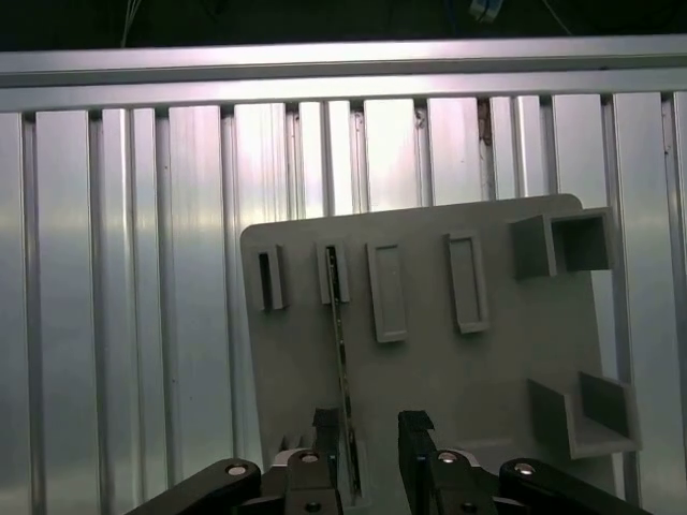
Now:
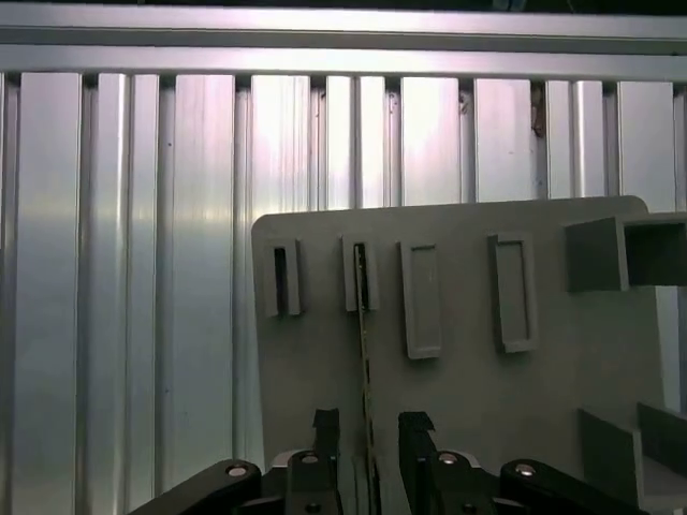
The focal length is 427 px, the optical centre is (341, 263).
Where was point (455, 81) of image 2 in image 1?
[411, 101]
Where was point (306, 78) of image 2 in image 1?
[281, 105]
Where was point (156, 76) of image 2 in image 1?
[151, 109]
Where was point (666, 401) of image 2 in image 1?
[603, 370]
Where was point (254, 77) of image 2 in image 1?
[237, 106]
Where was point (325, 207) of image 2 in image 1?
[303, 214]
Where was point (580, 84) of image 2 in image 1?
[519, 98]
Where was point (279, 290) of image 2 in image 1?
[264, 288]
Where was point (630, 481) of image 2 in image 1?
[563, 434]
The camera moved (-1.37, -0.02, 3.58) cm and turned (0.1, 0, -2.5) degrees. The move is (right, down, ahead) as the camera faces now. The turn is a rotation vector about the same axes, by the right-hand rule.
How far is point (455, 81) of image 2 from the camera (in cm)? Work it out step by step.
Match in image 1: (411, 101)
Lens distortion: small
Corrected for the turn = (411, 101) rotated by (-0.1, 0, 2.5) degrees = (418, 105)
Parallax in x = 418 - 455 = -37 px
Pixels from centre = 418 - 341 = 77 px
Depth = (focal length * move right - pixels from centre * move ahead) / parallax = (427 * (-1.37) - 77 * 3.58) / (-37) = (-584.99 - 275.66) / (-37) = -860.65 / (-37) = 23.3 cm
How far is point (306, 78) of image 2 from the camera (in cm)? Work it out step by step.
Match in image 1: (281, 105)
Lens distortion: small
Corrected for the turn = (281, 105) rotated by (-0.1, 0, 2.5) degrees = (288, 103)
Parallax in y = 103 - 78 = 25 px
Pixels from centre = 103 - 263 = -160 px
Depth = (focal length * move down - pixels from centre * move ahead) / parallax = (427 * (-0.02) - (-160) * 3.58) / 25 = (-8.54 - (-572.8)) / 25 = 564.26 / 25 = 22.6 cm
